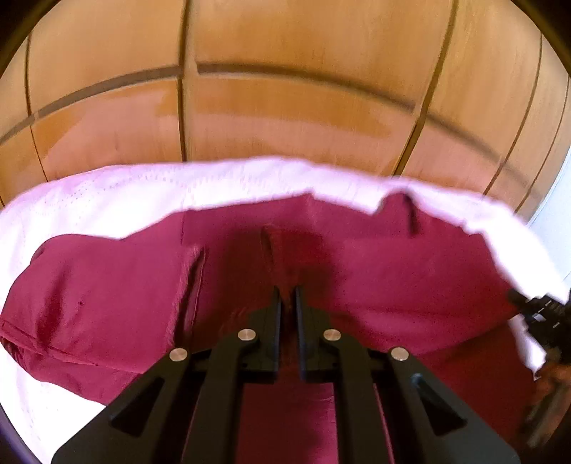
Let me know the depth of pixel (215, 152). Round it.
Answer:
0.33m
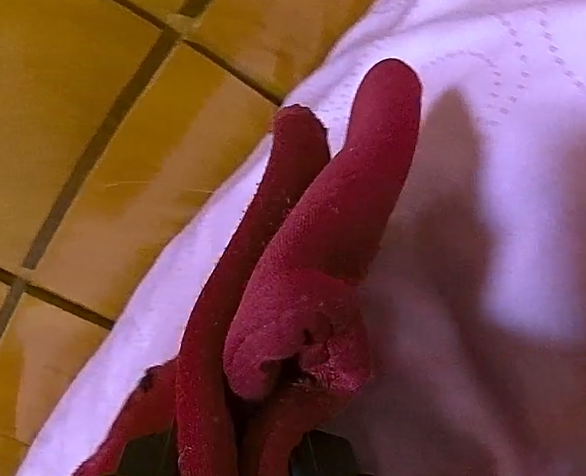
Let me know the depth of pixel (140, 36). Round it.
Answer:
0.45m
